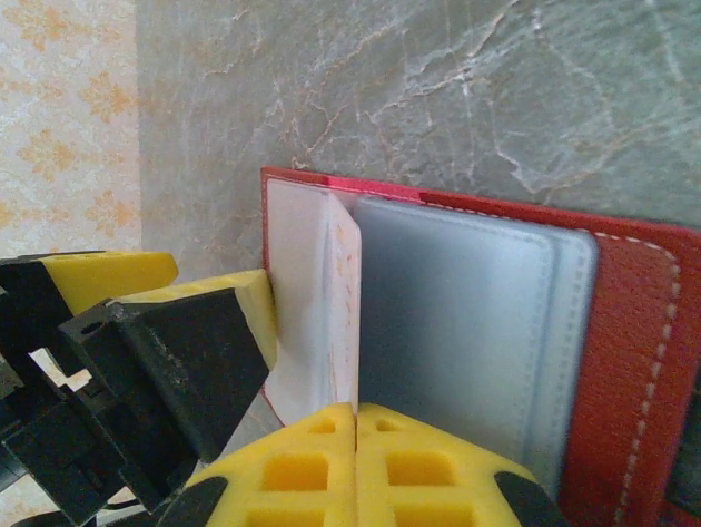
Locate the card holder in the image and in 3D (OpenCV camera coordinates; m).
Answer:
(635, 364), at (0.044, 0.016, 0.066)

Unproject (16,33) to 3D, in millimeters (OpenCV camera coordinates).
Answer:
(-359, -246, 467)

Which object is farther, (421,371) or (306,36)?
(306,36)

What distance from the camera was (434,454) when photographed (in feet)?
0.232

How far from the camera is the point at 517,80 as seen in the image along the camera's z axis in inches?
3.25

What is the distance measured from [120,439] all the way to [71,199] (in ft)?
1.681

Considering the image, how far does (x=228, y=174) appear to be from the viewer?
237 millimetres

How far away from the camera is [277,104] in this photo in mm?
177

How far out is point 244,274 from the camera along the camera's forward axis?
0.170 meters

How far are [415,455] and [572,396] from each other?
0.095ft

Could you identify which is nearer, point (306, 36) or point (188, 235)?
point (306, 36)

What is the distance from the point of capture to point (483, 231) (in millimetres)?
86

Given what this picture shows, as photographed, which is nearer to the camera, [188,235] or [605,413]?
[605,413]

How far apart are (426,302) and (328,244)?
48 mm

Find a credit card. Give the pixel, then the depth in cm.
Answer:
(313, 309), 15.2 cm

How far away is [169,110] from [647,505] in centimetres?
39.1

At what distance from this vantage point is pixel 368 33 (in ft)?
0.400

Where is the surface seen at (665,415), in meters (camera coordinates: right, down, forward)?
(0.047, 0.022, 0.063)

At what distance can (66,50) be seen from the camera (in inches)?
19.34
